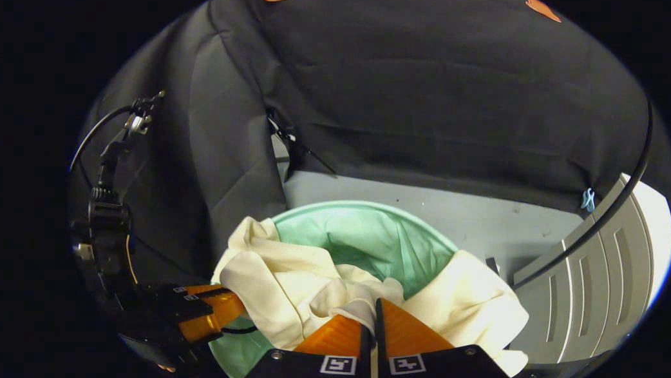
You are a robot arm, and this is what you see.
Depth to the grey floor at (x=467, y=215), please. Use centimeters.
72 centimeters
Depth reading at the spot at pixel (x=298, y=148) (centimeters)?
100 centimeters
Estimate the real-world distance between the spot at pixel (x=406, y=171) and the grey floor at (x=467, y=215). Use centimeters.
35 centimeters
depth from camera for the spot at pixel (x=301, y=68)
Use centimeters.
70 centimeters
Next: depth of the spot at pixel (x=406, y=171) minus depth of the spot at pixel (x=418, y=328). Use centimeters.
81 centimeters
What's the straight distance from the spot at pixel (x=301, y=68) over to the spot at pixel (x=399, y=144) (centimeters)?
55 centimeters
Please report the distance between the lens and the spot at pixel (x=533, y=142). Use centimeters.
51 centimeters
